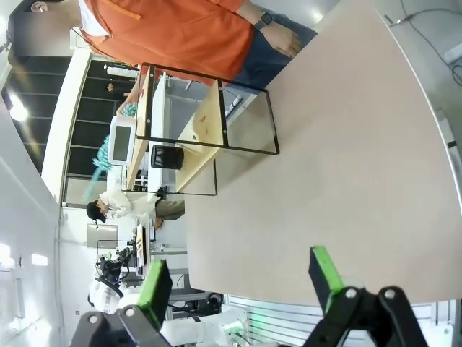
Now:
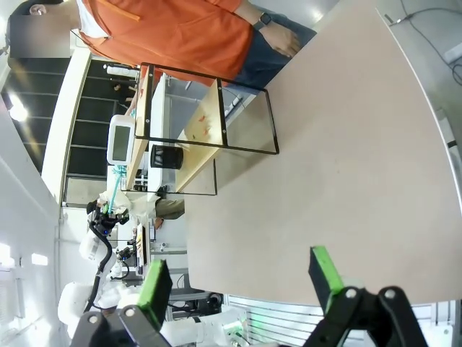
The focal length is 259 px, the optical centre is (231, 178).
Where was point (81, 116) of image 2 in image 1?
[81, 116]
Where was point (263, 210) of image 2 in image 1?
[263, 210]
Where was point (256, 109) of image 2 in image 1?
[256, 109]
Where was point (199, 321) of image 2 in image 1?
[199, 321]
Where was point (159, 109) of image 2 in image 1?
[160, 109]
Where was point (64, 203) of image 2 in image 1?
[64, 203]
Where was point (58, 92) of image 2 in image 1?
[58, 92]
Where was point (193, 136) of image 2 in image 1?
[193, 137]
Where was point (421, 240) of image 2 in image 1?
[421, 240]
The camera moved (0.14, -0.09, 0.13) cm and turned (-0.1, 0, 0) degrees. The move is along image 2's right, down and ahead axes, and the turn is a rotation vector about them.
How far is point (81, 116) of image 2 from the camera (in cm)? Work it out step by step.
Same point in image 1: (81, 116)
Lens distortion: too large to triangulate
Depth by eye ≈ 586.2 cm
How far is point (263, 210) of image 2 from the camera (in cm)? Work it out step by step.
Same point in image 1: (263, 210)
Lens distortion: small
Corrected for the turn = (263, 210) rotated by (0.1, 0, 0) degrees = (263, 210)
Shift in x = 263 - 263 = 0 px, too small to triangulate
Depth by eye ≈ 70.7 cm
